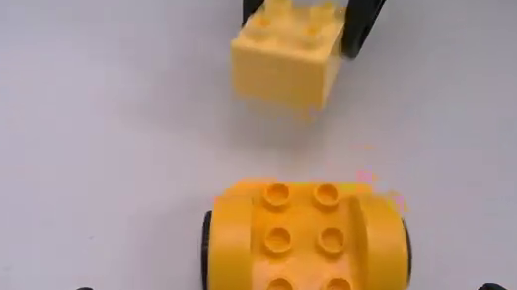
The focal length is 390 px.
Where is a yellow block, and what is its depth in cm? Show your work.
Location: (287, 46)
Opposite edges: (235, 37), (339, 62)
Size in pixels = √((339 − 235)² + (62 − 37)²) = 107 px
Actual size ≈ 3.6 cm
Distance from the camera = focal length × actual size / size in pixels = 390 × 3.6 / 107 = 13.1 cm
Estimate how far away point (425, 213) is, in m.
0.154
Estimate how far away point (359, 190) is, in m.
0.132
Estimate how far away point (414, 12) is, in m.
0.246
